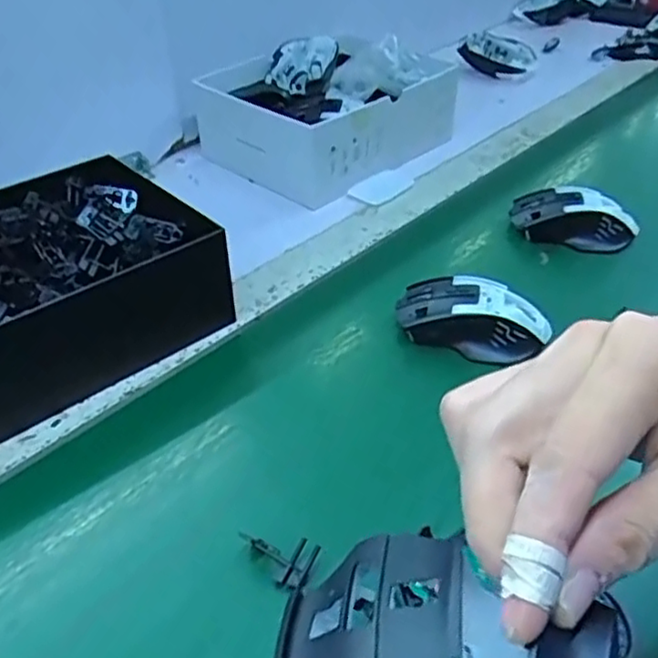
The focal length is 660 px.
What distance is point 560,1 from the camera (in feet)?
4.019

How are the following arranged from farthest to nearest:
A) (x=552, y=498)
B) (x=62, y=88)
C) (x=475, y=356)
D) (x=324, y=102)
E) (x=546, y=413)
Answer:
(x=62, y=88) → (x=324, y=102) → (x=475, y=356) → (x=546, y=413) → (x=552, y=498)

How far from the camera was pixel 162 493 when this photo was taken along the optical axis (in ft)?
1.336

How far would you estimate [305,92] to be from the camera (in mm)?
746

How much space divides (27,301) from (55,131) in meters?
0.442

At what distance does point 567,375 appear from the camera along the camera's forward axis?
0.595 ft

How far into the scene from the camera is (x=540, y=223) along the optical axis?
1.974ft

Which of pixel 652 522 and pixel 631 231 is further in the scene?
pixel 631 231

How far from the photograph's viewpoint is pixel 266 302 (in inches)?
21.86

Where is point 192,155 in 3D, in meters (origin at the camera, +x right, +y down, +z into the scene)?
(-0.160, -0.204, 0.779)

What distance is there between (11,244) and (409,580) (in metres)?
0.423

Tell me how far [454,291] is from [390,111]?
0.277 m

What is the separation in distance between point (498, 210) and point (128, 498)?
1.469ft

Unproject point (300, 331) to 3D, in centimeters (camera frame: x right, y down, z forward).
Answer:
(-2.3, 0.2, 52.9)

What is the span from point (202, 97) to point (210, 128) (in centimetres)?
3.5

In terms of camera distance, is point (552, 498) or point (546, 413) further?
point (546, 413)

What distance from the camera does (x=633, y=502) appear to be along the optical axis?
169mm

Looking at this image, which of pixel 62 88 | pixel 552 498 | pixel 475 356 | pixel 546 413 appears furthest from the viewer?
pixel 62 88

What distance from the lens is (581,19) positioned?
118.5 centimetres

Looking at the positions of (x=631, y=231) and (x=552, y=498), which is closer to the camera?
(x=552, y=498)

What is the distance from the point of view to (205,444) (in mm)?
436

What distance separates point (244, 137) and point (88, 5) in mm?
230

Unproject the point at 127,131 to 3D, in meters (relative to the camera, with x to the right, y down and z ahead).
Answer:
(-0.249, -0.243, 0.815)
